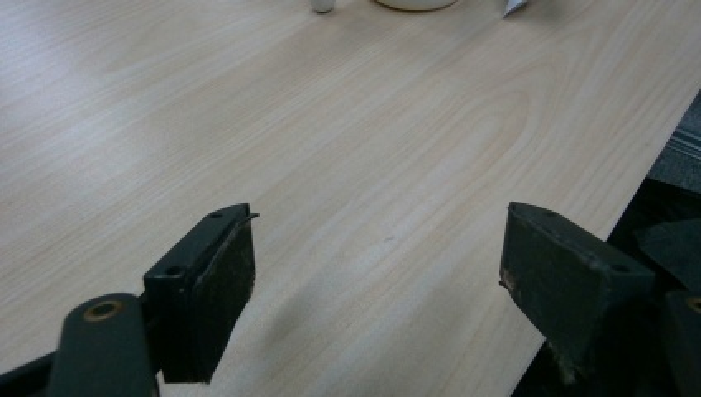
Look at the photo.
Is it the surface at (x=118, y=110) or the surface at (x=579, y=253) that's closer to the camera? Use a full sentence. When the surface at (x=118, y=110) and the surface at (x=579, y=253) are compared by distance to the camera, the closer is the surface at (x=579, y=253).
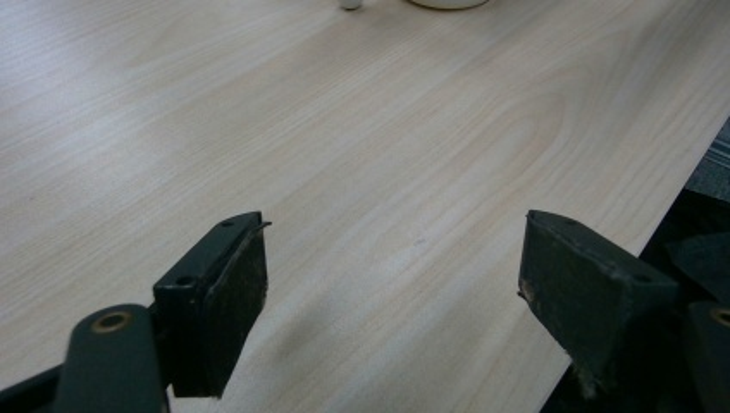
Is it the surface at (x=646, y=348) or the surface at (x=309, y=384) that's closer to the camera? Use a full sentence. When the surface at (x=646, y=348) and the surface at (x=309, y=384) are compared by distance to the camera, the closer is the surface at (x=646, y=348).
